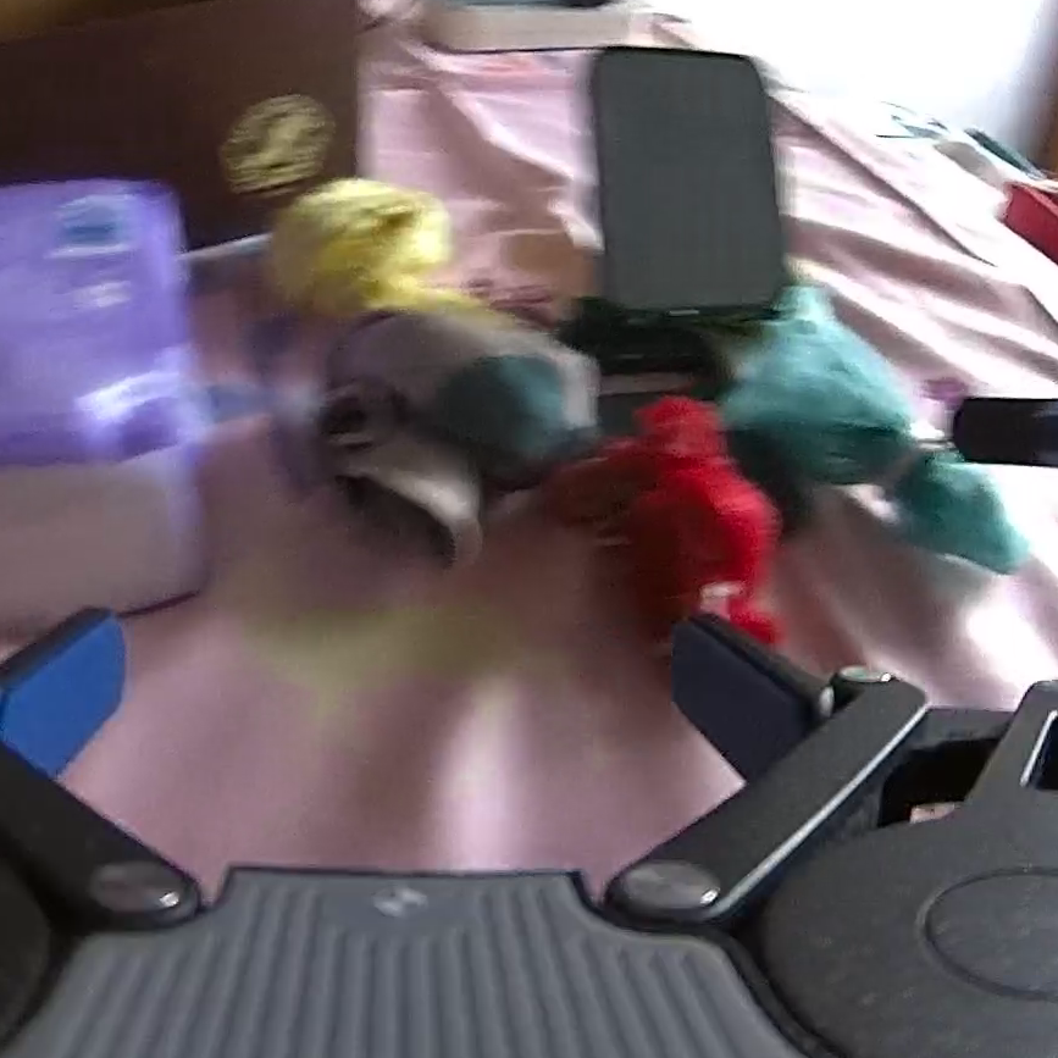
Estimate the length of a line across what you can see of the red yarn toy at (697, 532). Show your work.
True size ≈ 4.3 cm
Endpoints: (631, 583), (755, 488)
Size in pixels = sqrt((755 - 631)^2 + (583 - 488)^2) = 156 px
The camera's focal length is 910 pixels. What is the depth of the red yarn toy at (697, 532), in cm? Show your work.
Depth = focal length * true size / size in pixels = 910 * 4.3 / 156 = 25.1 cm
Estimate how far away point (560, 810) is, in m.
0.193
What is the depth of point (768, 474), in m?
0.279
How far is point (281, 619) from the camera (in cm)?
23.4
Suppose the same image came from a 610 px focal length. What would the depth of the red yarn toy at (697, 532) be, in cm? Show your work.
Depth = focal length * true size / size in pixels = 610 * 4.3 / 156 = 16.8 cm
